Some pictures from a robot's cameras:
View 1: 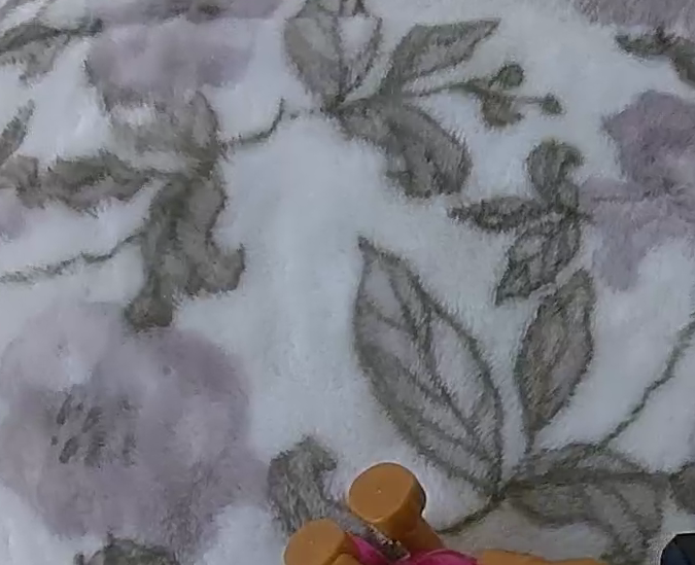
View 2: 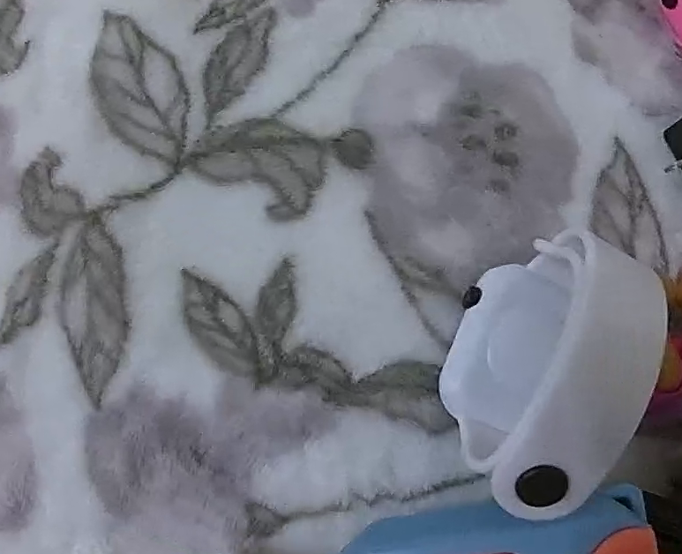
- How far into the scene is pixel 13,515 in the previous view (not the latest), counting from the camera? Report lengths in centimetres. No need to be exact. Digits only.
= 14
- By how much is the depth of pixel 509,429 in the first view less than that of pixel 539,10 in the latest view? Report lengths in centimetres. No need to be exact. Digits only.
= 2
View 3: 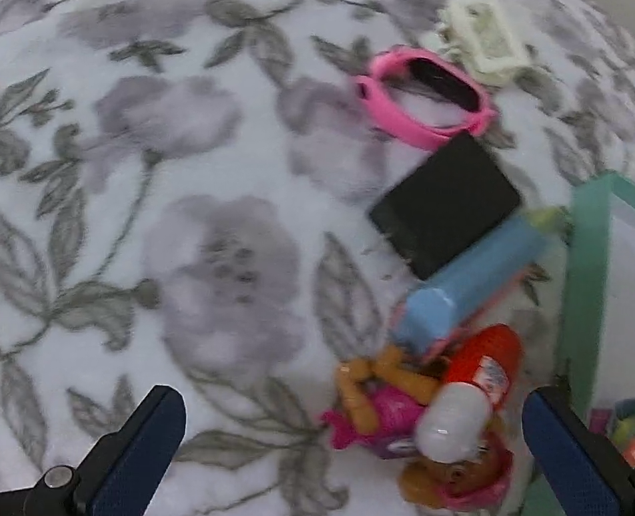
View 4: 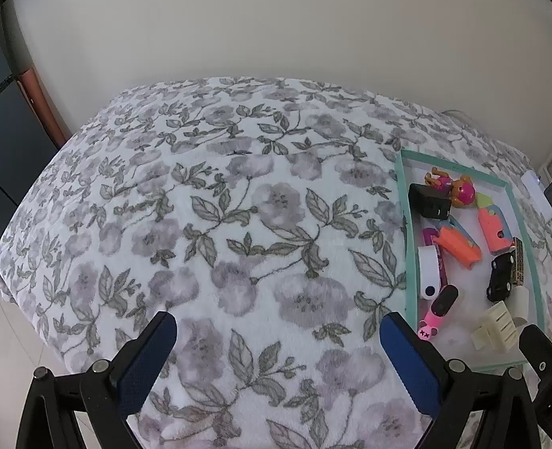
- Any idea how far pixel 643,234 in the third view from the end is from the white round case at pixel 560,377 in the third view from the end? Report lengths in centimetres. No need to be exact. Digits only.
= 8
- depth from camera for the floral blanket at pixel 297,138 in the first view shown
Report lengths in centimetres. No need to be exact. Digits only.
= 15
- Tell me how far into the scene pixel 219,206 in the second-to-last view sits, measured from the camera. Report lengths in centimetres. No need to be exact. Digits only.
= 16
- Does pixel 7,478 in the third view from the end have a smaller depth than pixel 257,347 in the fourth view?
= yes
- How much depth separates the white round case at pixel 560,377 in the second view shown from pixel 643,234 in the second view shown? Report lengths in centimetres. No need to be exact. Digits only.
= 5
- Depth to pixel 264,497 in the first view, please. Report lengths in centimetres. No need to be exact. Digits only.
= 13
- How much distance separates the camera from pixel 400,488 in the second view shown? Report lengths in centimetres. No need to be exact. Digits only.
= 12
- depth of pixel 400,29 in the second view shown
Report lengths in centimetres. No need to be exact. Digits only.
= 14
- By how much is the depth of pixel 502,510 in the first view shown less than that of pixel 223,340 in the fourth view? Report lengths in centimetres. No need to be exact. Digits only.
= 9
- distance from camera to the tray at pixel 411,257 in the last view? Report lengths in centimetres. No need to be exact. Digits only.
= 23
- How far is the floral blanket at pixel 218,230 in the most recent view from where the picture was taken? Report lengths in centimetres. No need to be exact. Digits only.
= 29
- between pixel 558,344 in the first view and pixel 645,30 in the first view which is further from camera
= pixel 645,30 in the first view
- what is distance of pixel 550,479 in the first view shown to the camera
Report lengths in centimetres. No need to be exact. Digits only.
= 12
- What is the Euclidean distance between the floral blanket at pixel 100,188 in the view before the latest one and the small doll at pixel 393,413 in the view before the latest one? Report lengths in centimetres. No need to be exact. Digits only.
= 14
